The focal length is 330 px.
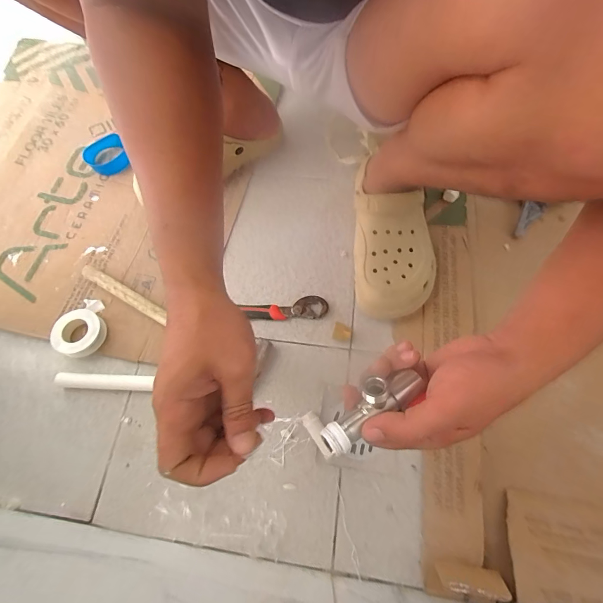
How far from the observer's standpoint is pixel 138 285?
20.37 inches

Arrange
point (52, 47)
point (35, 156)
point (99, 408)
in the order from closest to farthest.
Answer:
1. point (99, 408)
2. point (35, 156)
3. point (52, 47)

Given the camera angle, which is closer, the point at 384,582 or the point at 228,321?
the point at 228,321

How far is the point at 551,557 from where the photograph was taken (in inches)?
13.85

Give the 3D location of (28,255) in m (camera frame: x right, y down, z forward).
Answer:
(-0.443, -0.075, 0.537)

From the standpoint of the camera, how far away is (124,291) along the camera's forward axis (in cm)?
49.1

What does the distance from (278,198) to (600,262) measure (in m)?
0.465

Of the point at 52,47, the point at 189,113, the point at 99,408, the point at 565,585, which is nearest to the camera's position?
the point at 189,113

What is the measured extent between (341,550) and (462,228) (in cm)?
47.8

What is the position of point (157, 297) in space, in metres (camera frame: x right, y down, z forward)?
(-0.224, -0.007, 0.513)

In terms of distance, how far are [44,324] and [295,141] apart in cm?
51.3

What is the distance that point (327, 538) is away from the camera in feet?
1.282

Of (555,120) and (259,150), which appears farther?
(259,150)

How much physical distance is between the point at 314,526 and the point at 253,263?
37.2cm

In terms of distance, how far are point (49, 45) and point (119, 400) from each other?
0.760 metres

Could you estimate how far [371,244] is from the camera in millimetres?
466

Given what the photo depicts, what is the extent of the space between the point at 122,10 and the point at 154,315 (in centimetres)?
34.3

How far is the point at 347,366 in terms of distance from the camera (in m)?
0.469

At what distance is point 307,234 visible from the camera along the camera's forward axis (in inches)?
21.91

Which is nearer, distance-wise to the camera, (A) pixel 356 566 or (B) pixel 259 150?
(A) pixel 356 566

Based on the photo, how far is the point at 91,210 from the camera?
0.571 meters

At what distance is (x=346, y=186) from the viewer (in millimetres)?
585

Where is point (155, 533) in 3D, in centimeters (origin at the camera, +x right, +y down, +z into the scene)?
(-17.8, 28.2, 40.2)
